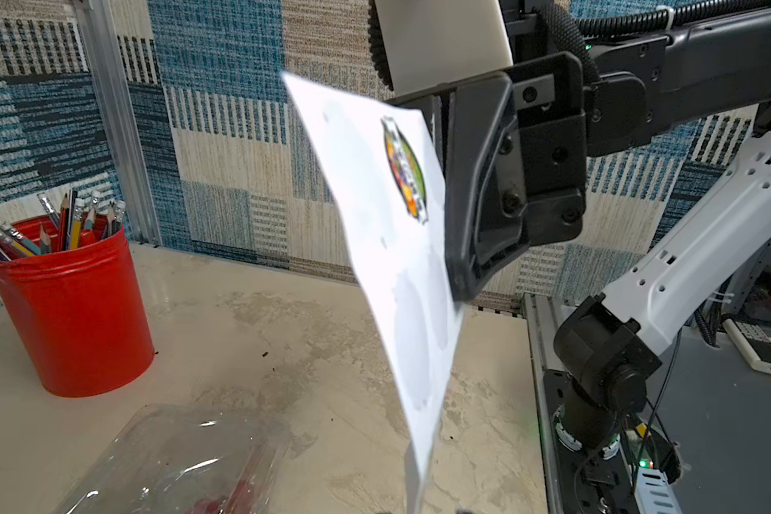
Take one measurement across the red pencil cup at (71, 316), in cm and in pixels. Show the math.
True size: about 15.1 cm
Opposite edges: (55, 253), (91, 395)
Size in pixels = sqrt((91 - 55)^2 + (395 - 253)^2) = 146 px
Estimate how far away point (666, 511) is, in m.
0.398
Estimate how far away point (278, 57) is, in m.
0.615
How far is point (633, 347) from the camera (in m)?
0.368
